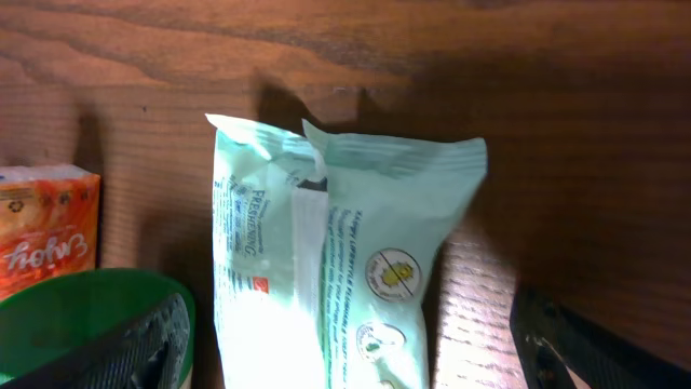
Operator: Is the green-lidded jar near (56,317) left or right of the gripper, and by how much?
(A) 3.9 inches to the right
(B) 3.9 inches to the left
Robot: B
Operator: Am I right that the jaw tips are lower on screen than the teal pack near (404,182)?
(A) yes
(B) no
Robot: A
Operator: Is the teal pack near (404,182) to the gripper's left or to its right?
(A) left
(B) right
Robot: B
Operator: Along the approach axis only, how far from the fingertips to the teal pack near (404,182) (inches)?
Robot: 0.3 inches
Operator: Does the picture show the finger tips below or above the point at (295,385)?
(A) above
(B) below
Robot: A
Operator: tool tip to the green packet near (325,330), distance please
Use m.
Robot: 0.005 meters
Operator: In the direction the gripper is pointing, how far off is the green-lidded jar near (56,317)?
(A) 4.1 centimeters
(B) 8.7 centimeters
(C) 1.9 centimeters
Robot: C
